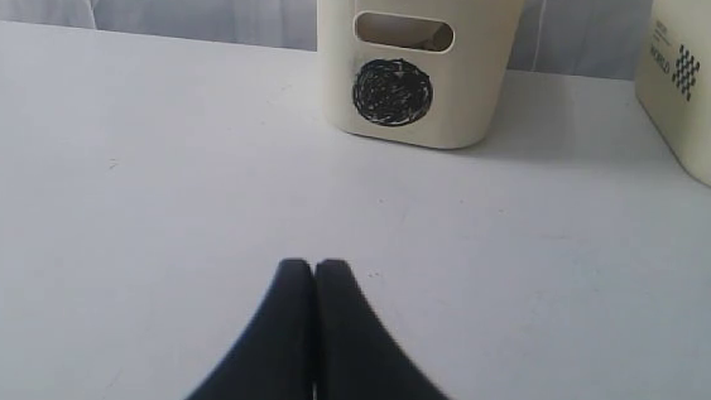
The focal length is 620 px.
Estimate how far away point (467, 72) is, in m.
0.558
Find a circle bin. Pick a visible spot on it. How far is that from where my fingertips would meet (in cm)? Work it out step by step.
Where the fingertips would meet: at (313, 304), depth ≈ 12.0 cm
Circle bin: at (398, 87), depth ≈ 57.3 cm
Ahead = object depth - fingertip depth = 57.3 - 12.0 = 45.3 cm
Right of the fingertips ≈ 8.5 cm
Down from the fingertips ≈ -7.9 cm
Distance = √(ahead² + right² + down²) = √(45.3² + 8.5² + (-7.9)²) = 46.8 cm
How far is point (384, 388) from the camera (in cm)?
7.5
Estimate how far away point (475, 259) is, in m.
0.452
